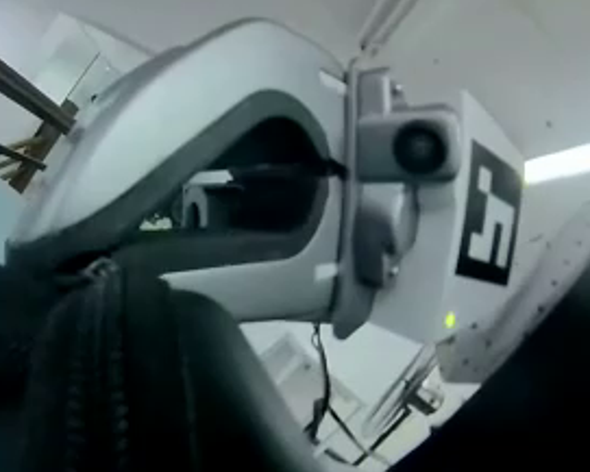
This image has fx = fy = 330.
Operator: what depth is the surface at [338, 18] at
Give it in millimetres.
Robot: The camera is 3318 mm from the surface at [338, 18].
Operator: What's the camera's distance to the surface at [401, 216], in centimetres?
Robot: The surface at [401, 216] sits about 12.5 cm away.
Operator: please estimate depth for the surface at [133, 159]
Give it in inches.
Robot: Close to 2.4 in.
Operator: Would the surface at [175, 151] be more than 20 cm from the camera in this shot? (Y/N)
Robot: N
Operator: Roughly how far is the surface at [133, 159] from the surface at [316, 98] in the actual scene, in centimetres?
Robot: They're about 6.8 cm apart.
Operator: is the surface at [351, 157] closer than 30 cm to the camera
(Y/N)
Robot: Y
